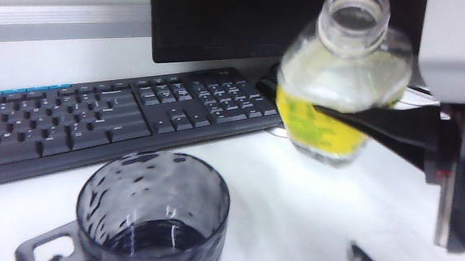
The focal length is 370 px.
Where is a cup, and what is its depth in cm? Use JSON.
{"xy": [148, 230], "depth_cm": 23.7}
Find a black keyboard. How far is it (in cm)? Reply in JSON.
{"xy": [38, 130], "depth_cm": 34.0}
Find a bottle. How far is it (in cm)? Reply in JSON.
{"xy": [347, 65], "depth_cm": 20.0}
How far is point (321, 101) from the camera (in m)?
0.221
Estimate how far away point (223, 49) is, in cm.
38.9
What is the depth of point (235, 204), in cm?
32.1
